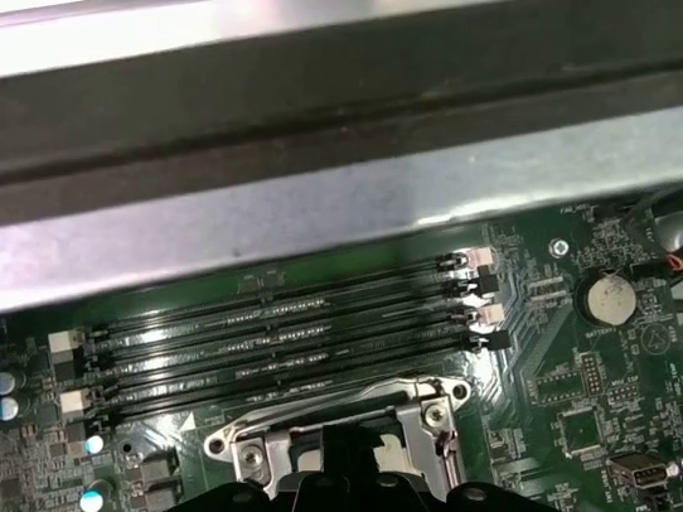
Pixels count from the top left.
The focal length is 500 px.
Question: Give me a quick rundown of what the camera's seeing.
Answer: A green motherboard fills the lower part of the view, with a row of long memory slots, a metal-framed CPU socket and lots of small components. A wide metal bar or chassis edge runs across the top at a slant. The dark gripper pokes in from the bottom, over the socket.

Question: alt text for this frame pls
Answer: Wrist camera view of a green circuit board with memory slots and a metal CPU socket frame, beside a metal rail.

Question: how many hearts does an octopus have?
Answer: Three

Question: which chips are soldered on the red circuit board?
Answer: The circuit board is green, not red, and it carries a square dark chip toward the right plus lots of smaller parts.

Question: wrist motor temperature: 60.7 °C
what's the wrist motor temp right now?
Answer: 60.7 °C

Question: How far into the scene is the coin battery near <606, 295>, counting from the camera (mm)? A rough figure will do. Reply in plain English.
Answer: The distance between the lens and the coin battery near <606, 295> is 199 millimetres.

